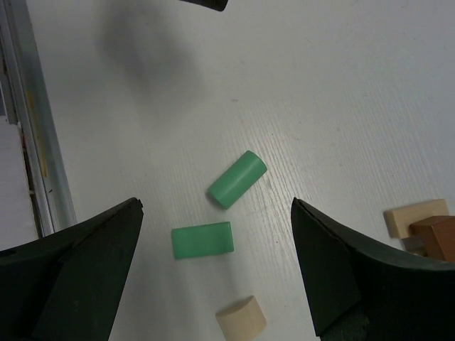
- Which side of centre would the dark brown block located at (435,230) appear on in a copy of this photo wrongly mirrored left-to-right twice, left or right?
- right
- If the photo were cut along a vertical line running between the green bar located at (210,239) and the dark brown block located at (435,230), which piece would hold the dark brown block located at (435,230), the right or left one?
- right
